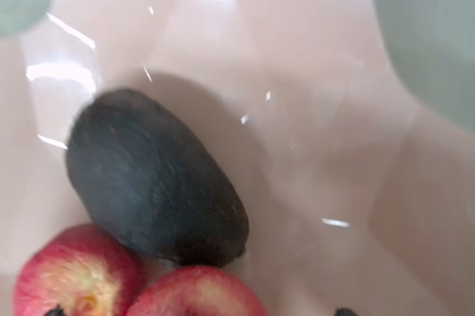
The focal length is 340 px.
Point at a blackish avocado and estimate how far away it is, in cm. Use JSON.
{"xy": [155, 190], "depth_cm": 13.3}
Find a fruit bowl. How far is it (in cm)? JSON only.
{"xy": [406, 226], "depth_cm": 12.6}
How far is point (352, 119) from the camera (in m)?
0.140
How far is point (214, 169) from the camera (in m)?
0.140
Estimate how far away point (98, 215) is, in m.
0.142
